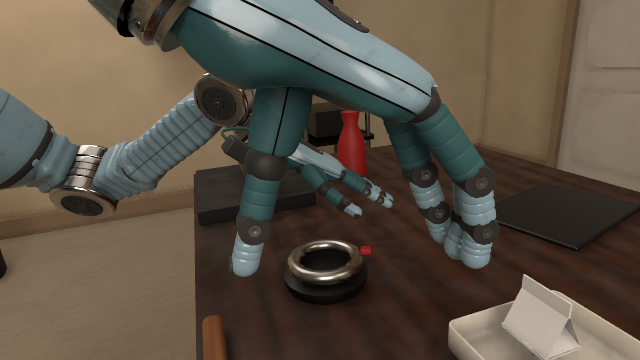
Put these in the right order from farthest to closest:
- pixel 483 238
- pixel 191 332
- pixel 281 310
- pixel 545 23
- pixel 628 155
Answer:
pixel 545 23 > pixel 628 155 > pixel 191 332 > pixel 281 310 > pixel 483 238

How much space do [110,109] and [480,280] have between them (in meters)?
2.712

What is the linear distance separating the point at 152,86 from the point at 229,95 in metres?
2.499

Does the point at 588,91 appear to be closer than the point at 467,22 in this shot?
Yes

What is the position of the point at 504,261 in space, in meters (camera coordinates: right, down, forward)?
(0.256, 0.113, 0.514)

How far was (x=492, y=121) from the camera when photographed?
3.441 metres

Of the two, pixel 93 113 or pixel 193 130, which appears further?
pixel 93 113

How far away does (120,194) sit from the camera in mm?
569

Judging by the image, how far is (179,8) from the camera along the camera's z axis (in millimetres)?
104

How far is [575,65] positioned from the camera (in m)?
2.501

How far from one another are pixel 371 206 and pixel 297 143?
1.923 feet

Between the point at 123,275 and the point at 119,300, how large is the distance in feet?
0.785

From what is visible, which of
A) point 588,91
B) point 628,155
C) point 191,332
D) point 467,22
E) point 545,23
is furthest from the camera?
point 467,22

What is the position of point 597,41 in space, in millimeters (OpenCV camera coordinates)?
(1746, -872, 2328)

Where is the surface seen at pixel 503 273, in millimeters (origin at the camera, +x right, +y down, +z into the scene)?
(242, 123, 487)

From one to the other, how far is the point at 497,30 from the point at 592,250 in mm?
3248

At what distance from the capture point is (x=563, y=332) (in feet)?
1.047

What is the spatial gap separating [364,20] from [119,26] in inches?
121.02

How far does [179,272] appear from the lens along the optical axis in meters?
1.949

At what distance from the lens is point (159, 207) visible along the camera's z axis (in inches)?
108.68

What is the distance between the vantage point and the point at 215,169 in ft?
3.118

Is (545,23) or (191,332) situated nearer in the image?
(191,332)

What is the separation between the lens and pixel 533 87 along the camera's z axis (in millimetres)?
2966
